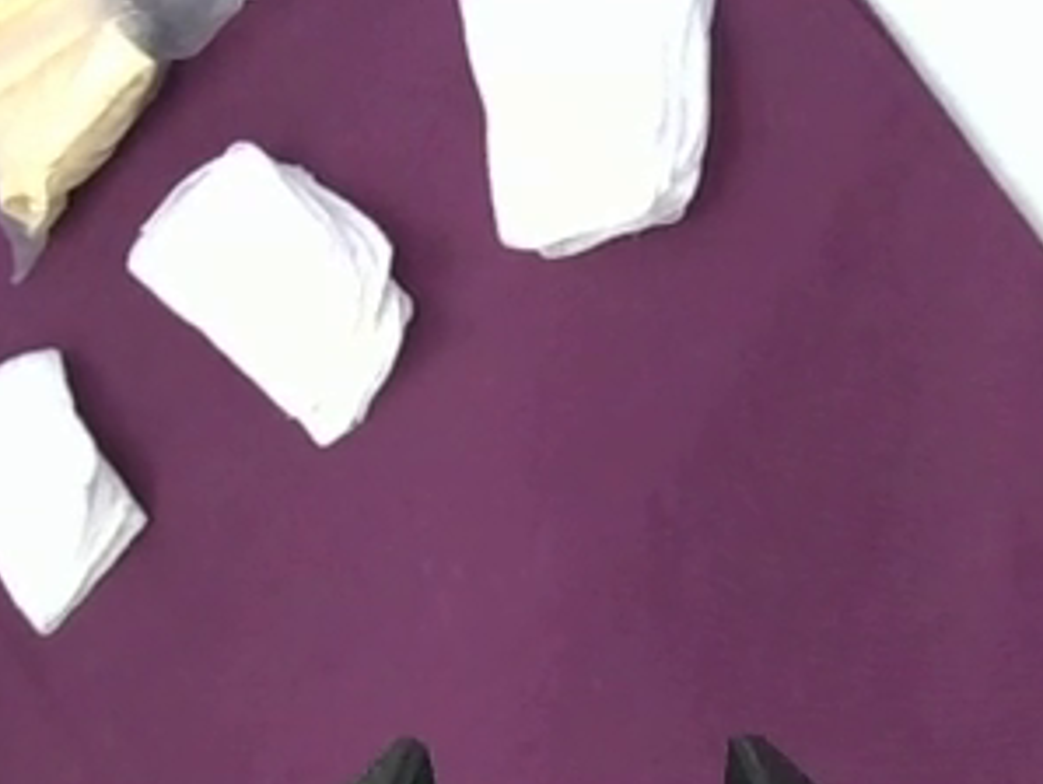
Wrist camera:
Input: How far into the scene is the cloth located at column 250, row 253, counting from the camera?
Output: 14 in
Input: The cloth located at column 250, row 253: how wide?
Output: 2 in
